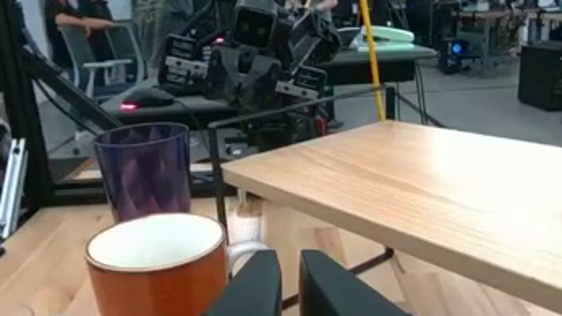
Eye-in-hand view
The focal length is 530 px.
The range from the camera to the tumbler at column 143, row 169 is 51.2 cm.
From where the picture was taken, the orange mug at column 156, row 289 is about 30.9 cm away.
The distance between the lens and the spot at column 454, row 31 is 466.3 cm.
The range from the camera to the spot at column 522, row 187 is 32.6 cm.
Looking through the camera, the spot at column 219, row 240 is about 34.6 cm away.
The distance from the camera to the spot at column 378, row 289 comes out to 52.0 cm.
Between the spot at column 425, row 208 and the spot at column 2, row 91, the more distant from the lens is the spot at column 2, row 91.
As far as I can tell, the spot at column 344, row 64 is 114.5 cm from the camera.
